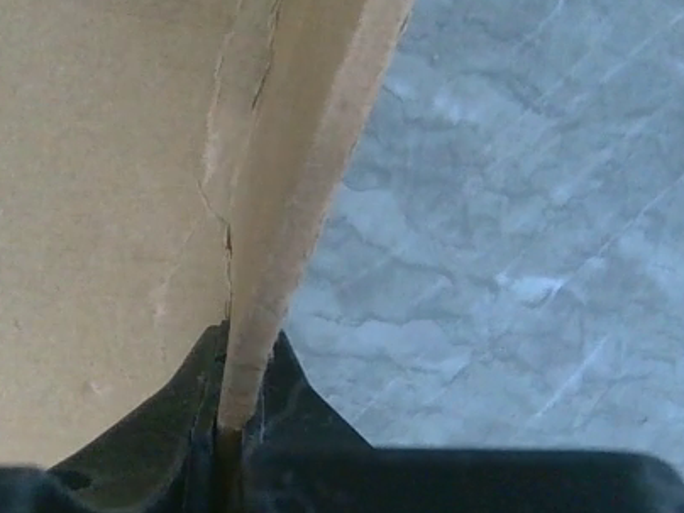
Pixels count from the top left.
The spot at pixel (170,278) vs the spot at pixel (263,310): is the first one nearer the camera? Answer: No.
So how far away from us is the spot at pixel (451,256) in this picture in cm? Answer: Along the camera's viewing axis, the spot at pixel (451,256) is 16.5 centimetres out.
Distance of the spot at pixel (222,215) from the lens in cm? Answer: The camera sees the spot at pixel (222,215) at a depth of 14.5 centimetres.
